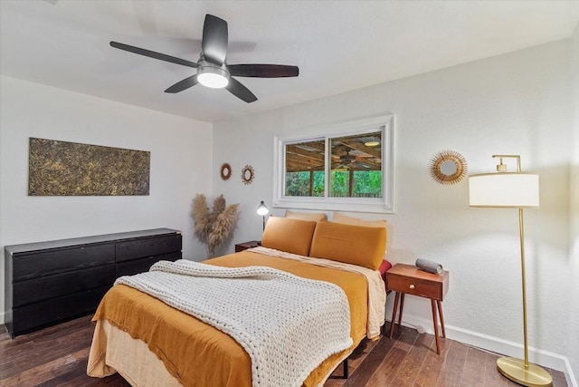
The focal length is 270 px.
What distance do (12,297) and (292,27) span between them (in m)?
3.38

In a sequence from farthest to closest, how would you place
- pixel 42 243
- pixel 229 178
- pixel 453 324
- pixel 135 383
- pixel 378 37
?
pixel 229 178, pixel 42 243, pixel 453 324, pixel 378 37, pixel 135 383

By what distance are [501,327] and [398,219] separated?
1.19 metres

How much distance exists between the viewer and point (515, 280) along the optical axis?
7.30 ft

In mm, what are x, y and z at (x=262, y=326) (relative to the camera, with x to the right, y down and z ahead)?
(-133, 660, 1364)

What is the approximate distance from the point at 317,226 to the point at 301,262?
1.54 ft

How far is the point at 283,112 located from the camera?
382cm

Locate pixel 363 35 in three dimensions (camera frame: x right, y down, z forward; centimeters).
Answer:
(55, -117, 205)

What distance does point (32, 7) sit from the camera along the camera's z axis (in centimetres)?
175

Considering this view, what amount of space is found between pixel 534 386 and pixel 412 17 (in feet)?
8.55

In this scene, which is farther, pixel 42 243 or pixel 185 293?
pixel 42 243

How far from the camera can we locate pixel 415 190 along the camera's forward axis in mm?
2719

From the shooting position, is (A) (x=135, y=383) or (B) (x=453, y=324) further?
(B) (x=453, y=324)

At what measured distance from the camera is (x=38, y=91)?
2996mm

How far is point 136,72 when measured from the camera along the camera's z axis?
107 inches

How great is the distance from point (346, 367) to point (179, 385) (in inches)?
45.1

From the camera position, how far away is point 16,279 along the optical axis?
2527mm

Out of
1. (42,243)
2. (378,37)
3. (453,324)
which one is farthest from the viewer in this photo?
(42,243)

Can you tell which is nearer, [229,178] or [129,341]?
[129,341]

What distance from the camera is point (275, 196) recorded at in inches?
153

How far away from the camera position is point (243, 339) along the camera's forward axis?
126cm

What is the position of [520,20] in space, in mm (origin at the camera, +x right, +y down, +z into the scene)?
(1572, -1175, 1868)

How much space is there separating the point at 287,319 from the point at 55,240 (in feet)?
10.2
